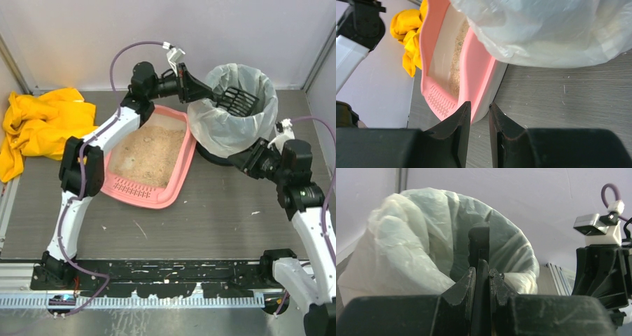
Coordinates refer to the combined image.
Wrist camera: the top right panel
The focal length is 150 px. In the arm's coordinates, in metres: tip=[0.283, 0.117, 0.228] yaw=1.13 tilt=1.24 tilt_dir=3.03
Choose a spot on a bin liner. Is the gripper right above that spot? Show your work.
Bin liner: at (552, 31)
Going straight down, the gripper lands at: (553, 112)
Offset right in the image ≈ 0.069 m
Offset up in the image ≈ 0.061 m
Image right, in the arm's axes = (cos(yaw), sin(yaw)) = (cos(1.13), sin(1.13)) = (0.427, 0.904)
Image up, in the arm's axes = (-sin(yaw), cos(yaw)) = (-0.904, 0.427)
Move = offset right * image right + offset up * image up = 0.069 * (0.427, 0.904) + 0.061 * (-0.904, 0.427) = (-0.026, 0.088) m
Goal = tip + move = (0.283, 0.117) + (-0.026, 0.088) = (0.257, 0.205) m
Distance to move = sqrt((-0.026)^2 + 0.088^2) = 0.092 m
Lined up (within 0.02 m)? 0.092 >= 0.02, so no
